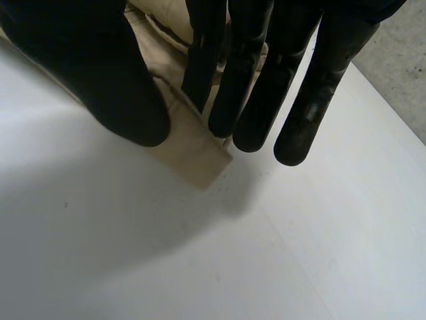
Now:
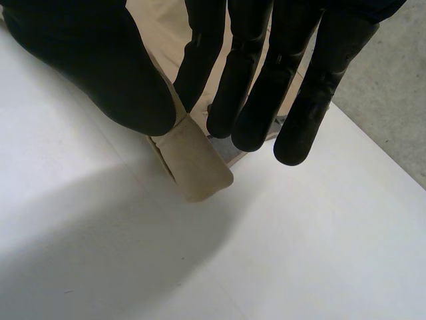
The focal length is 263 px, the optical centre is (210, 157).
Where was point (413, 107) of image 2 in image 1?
out of view
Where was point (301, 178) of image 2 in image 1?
[376, 185]
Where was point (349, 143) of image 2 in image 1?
[416, 159]
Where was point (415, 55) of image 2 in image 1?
out of view
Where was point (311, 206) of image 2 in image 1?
[386, 216]
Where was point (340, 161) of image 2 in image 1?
[410, 176]
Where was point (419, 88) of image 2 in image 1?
out of view
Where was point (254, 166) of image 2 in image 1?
[331, 163]
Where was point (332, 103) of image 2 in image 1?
[397, 115]
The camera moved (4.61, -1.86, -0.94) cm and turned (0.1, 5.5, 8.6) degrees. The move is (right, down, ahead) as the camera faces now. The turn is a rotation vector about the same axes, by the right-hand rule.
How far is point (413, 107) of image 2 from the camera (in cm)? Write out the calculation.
Match in image 1: out of view, so can't triangulate
Estimated depth ≈ 51.5 cm
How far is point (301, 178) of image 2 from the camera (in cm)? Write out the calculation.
Match in image 1: (376, 185)
Lens distortion: small
With the camera's turn undone = (376, 185) rotated by (-0.1, -5.5, -8.6) degrees = (345, 162)
Parallax in x = 345 - 301 = 44 px
Pixels from centre = 345 - 210 = 135 px
Depth = (focal length · move right - pixels from centre · move ahead) / parallax = (263 · 4.61 - 135 · (-0.94)) / 44 = (1212.43 - (-126.9)) / 44 = 1339.33 / 44 = 30.4 cm
